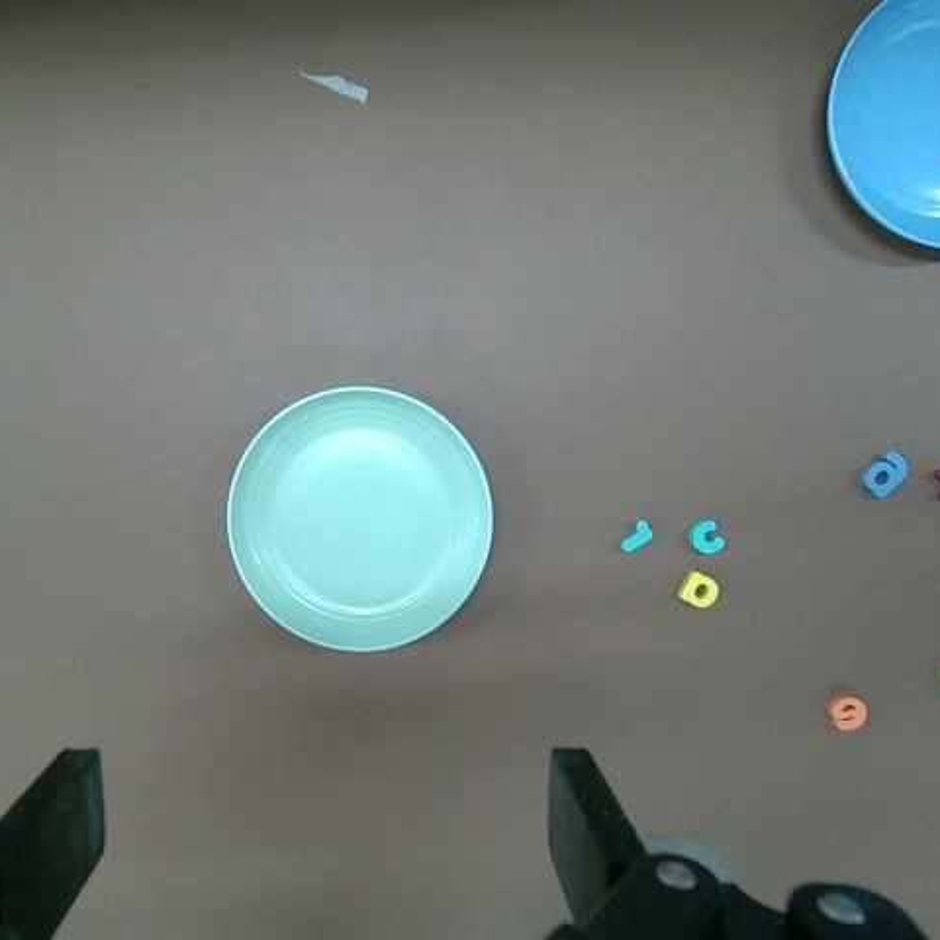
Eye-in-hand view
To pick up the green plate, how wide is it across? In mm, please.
~197mm

